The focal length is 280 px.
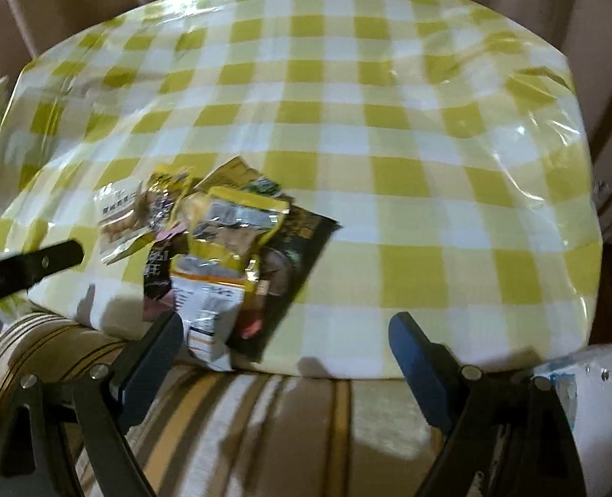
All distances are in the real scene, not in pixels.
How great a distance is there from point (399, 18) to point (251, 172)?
42.2 centimetres

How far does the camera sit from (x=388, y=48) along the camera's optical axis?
36.8 cm

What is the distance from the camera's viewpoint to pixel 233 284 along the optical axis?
0.616ft

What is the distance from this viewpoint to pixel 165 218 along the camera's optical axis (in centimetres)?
24.4

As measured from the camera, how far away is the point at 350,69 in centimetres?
37.3

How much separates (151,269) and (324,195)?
0.165 metres

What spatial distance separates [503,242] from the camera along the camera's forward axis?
22.5 cm

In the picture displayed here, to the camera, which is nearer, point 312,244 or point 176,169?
point 312,244

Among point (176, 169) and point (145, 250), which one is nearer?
point (145, 250)

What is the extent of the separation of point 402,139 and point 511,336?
0.239 metres

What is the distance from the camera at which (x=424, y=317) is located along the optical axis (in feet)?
0.644

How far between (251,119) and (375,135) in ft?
0.505

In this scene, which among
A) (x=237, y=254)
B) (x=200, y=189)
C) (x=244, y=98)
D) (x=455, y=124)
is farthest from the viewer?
(x=244, y=98)

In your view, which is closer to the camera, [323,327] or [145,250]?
[323,327]

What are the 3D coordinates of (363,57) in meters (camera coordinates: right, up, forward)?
(0.099, 0.305, 0.374)

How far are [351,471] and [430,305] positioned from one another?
13.5cm

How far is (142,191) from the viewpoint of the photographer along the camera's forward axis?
27.1 cm

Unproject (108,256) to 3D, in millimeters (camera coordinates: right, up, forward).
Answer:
(-195, -10, 231)

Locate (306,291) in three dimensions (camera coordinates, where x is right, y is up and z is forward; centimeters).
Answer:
(0.0, -3.2, 21.0)

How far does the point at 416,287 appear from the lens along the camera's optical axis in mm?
209

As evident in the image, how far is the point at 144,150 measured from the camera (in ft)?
1.020

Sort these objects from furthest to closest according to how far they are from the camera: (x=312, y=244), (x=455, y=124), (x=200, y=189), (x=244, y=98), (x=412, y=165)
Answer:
(x=244, y=98) → (x=455, y=124) → (x=412, y=165) → (x=200, y=189) → (x=312, y=244)

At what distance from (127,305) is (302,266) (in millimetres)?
156
